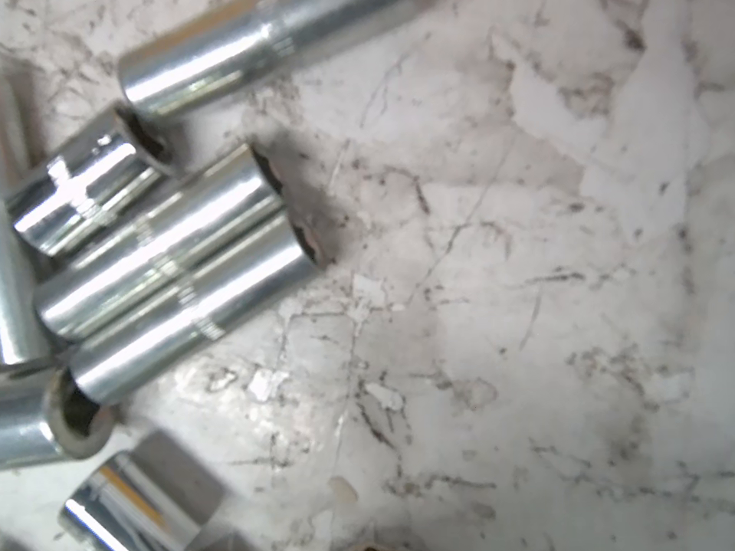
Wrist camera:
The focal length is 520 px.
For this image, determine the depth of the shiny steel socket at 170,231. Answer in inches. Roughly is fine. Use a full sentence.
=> From the lens, the shiny steel socket at 170,231 is about 3 inches away.
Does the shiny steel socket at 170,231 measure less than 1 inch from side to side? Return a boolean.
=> true
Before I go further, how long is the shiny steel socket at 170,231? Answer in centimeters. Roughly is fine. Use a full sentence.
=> Along its longest axis, the shiny steel socket at 170,231 measures 5 centimeters.
